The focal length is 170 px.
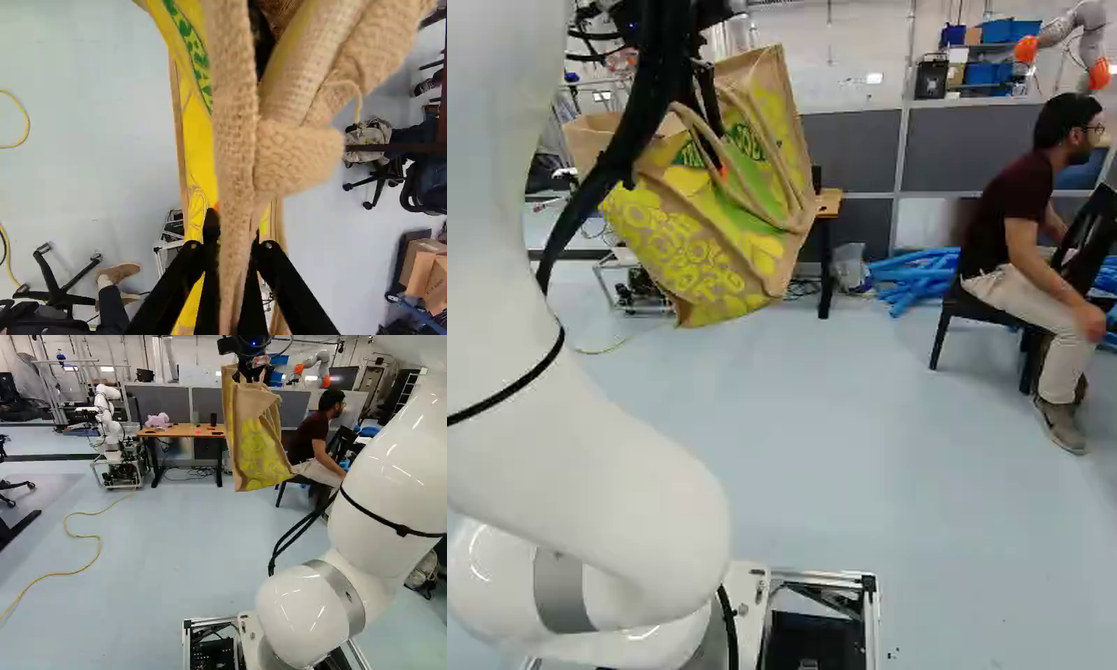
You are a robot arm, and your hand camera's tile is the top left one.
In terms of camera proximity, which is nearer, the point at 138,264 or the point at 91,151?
the point at 91,151

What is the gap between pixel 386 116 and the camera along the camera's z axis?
5.084ft

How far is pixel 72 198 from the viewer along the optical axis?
3.581 ft

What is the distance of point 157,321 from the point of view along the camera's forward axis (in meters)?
0.082

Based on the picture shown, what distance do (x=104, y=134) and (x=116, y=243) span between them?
756 mm

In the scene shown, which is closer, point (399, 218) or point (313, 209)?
point (313, 209)

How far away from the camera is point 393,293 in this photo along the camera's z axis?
1.931 m

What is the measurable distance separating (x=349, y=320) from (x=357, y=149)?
1960mm

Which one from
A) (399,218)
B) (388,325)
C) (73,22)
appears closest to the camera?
(73,22)

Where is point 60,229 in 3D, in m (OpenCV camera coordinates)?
(-1.144, 0.366, 1.100)

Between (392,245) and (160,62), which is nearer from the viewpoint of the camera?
(160,62)

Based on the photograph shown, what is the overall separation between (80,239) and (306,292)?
5.065 ft

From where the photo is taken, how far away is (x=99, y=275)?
3.714 feet

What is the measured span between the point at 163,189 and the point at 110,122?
1.813 feet

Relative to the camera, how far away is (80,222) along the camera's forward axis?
112.2 cm

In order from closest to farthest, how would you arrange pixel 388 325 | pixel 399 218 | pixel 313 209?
pixel 313 209
pixel 399 218
pixel 388 325

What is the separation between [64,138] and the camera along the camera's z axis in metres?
1.032

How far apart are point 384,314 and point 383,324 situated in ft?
0.550

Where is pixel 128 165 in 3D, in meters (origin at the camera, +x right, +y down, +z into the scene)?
(-0.695, -0.066, 1.137)

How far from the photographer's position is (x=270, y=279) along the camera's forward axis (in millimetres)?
118

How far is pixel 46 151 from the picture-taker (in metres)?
1.018

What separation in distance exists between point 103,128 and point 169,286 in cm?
130.1

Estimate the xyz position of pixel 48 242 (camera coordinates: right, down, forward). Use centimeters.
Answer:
(-122.8, 45.7, 109.3)
